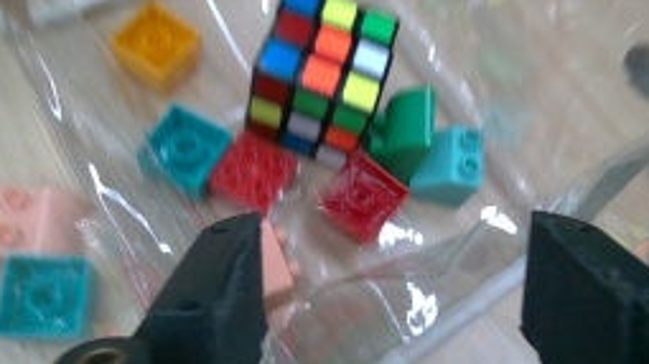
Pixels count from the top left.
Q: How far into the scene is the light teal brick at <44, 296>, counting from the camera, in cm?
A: 21.9
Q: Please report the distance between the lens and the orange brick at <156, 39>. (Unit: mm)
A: 271
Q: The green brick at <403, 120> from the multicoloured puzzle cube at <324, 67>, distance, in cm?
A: 4.5
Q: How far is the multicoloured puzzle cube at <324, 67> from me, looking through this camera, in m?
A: 0.238
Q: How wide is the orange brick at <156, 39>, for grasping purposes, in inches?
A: 1.4
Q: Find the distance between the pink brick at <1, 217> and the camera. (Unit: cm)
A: 22.5
